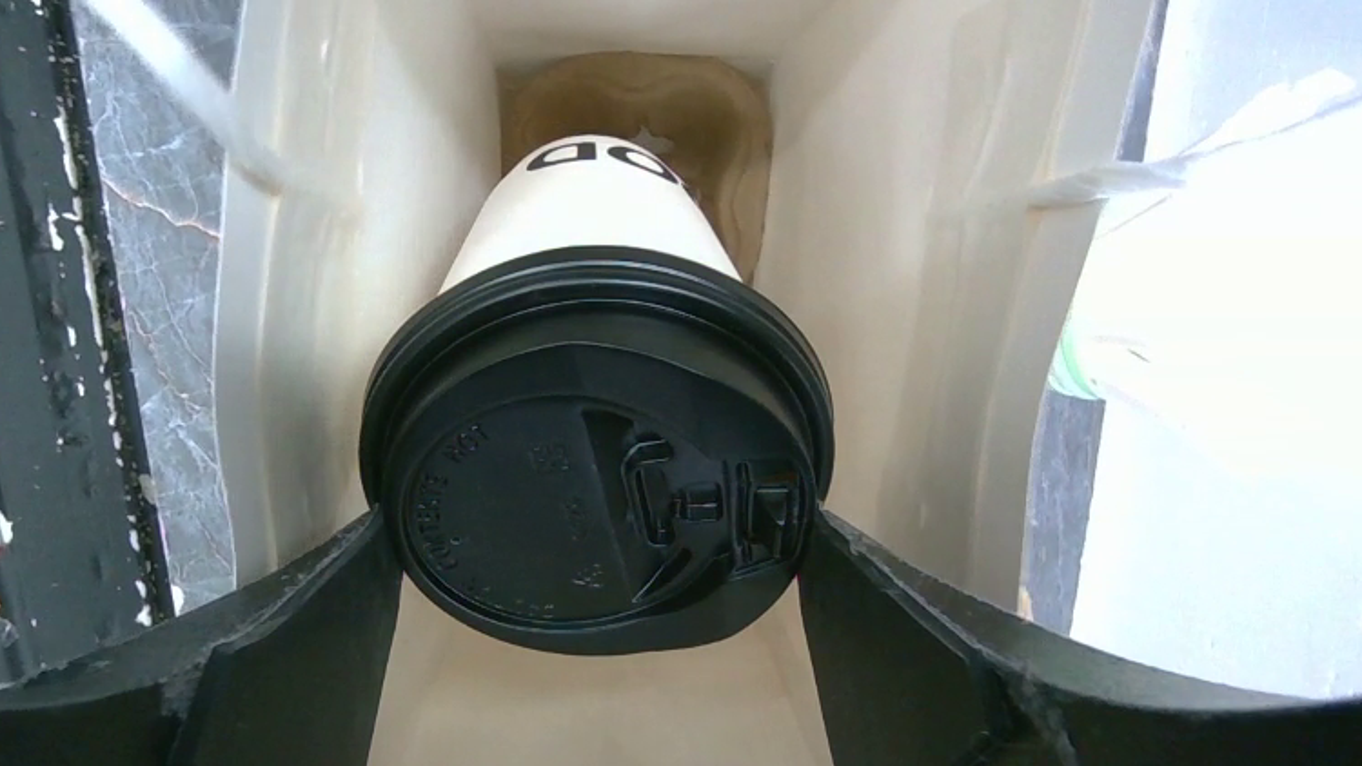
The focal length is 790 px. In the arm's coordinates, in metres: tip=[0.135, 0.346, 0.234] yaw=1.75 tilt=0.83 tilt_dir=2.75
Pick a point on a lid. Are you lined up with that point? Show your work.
Lid: at (598, 431)
Spot straight below the gripper: (599, 526)
Gap right in the picture ≈ -0.009 m
Gap up in the picture ≈ 0.022 m
Picture right, in the arm's axes = (cos(yaw), sin(yaw)) = (cos(1.75), sin(1.75)) = (-0.178, 0.984)
Picture up, in the arm's axes = (-sin(yaw), cos(yaw)) = (-0.984, -0.178)
Move = gap right · picture right + gap up · picture up = -0.009 · (-0.178, 0.984) + 0.022 · (-0.984, -0.178) = (-0.020, -0.013) m
New position = tip + move = (0.135, 0.346) + (-0.020, -0.013) = (0.115, 0.333) m
Distance to move = √((-0.020)² + (-0.013)²) = 0.024 m
Lined up (within 0.02 m)? 0.024 ≥ 0.02, so no
